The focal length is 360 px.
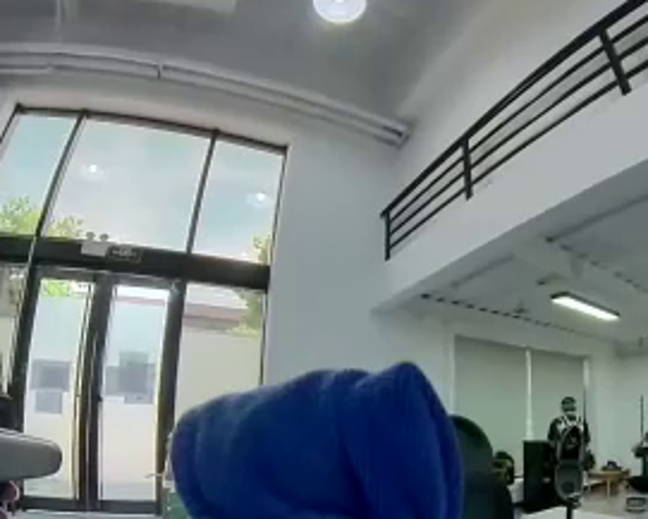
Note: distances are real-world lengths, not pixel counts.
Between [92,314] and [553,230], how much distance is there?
14.548ft

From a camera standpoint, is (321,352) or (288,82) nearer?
(321,352)

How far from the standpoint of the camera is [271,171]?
4771mm

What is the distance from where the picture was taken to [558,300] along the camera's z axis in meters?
3.02

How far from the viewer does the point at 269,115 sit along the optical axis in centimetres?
468.8

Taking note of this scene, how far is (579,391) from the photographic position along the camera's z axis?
4838mm

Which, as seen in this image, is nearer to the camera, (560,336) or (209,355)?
(209,355)

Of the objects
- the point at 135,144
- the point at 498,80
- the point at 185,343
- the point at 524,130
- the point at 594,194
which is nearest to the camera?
the point at 594,194

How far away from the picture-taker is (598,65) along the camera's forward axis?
6.540 feet

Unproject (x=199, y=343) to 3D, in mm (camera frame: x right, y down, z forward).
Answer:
(-1352, 838, 3819)

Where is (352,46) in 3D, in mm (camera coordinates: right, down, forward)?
(242, -2412, 4085)

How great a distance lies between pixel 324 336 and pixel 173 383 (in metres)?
1.67

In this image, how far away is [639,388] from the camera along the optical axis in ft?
14.17

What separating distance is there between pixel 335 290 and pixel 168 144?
2708mm

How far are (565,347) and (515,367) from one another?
45.99 inches

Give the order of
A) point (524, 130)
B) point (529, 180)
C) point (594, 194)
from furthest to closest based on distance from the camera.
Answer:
point (524, 130), point (529, 180), point (594, 194)

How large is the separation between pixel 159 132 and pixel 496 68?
12.403 feet

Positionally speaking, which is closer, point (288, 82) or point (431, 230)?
point (431, 230)

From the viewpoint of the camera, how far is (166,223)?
13.608 ft

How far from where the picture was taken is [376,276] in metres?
4.30

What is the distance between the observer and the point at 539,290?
3743 millimetres

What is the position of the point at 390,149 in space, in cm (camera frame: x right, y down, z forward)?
(87.8, -154.1, 510.2)

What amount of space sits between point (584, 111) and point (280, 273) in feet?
10.30
